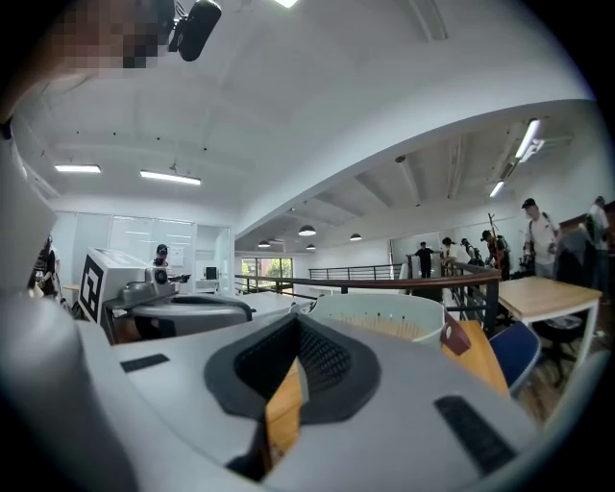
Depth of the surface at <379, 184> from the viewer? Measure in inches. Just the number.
170.1

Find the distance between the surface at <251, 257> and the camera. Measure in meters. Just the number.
6.573

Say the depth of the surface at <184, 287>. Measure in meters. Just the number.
2.914

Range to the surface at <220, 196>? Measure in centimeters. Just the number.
369.6

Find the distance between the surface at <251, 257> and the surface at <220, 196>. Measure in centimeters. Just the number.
347.6

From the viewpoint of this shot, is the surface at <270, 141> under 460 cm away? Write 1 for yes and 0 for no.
1

